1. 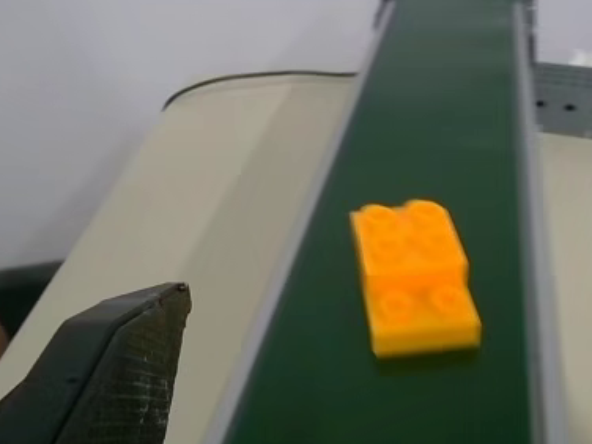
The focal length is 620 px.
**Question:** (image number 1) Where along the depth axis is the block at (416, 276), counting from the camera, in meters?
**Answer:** approx. 0.183 metres

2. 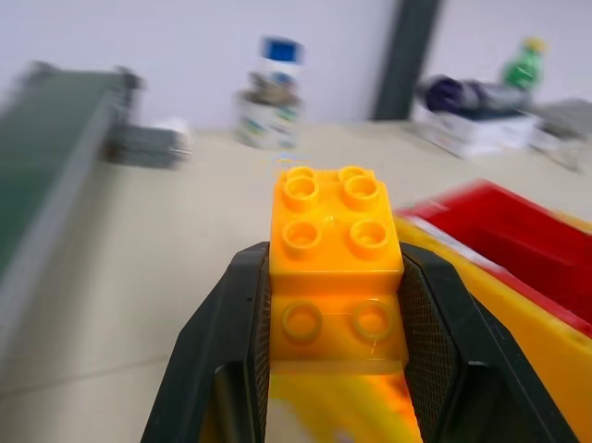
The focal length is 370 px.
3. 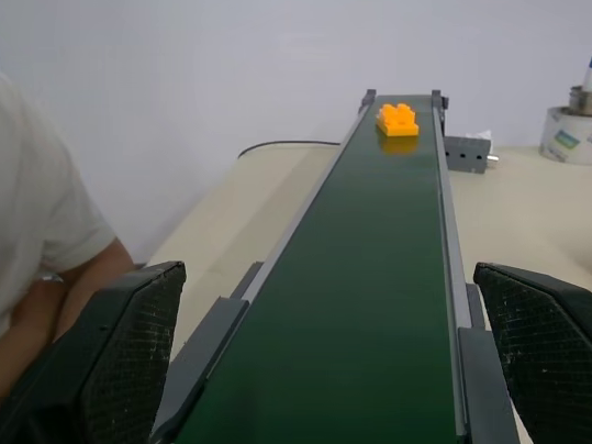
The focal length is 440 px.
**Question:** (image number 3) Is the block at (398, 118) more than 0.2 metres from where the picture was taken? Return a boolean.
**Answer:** true

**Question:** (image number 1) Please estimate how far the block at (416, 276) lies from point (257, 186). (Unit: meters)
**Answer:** approx. 0.249 metres

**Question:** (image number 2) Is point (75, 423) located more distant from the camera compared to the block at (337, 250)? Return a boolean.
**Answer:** true

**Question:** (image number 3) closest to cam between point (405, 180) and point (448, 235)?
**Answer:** point (448, 235)

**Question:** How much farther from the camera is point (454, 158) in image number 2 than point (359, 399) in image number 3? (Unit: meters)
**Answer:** 0.435 metres

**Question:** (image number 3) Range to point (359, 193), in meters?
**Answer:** approx. 0.295 metres

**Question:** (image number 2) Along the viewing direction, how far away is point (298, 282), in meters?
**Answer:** approx. 0.085 metres

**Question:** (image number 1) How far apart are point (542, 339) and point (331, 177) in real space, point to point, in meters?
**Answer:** approx. 0.116 metres

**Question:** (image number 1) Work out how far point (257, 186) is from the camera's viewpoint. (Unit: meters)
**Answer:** approx. 0.422 metres

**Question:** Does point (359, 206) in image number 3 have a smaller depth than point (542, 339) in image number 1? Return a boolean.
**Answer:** false

